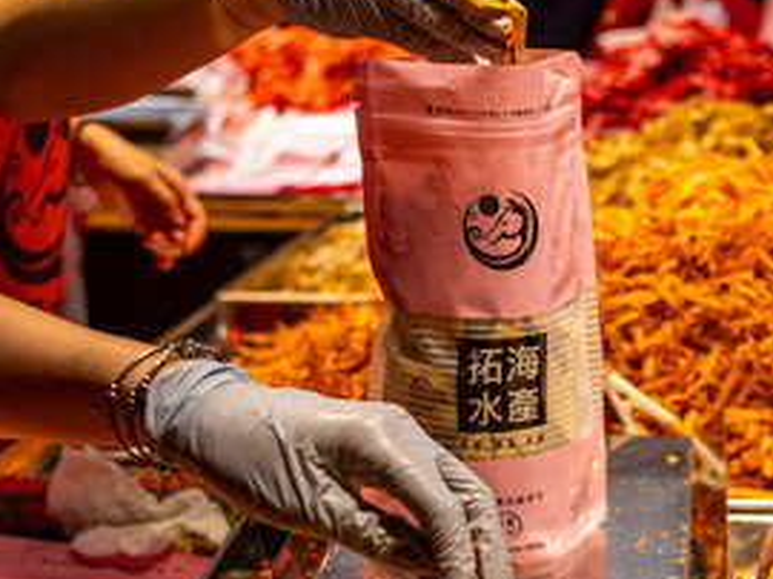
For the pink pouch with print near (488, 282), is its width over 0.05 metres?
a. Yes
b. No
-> a
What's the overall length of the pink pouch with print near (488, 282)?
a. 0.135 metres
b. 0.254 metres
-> b
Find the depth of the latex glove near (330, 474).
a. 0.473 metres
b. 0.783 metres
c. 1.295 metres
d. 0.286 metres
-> b
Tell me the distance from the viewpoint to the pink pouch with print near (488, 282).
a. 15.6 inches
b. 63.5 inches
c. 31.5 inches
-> c
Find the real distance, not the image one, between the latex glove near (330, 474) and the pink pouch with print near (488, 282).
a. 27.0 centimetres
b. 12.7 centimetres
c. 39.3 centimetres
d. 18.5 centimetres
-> b
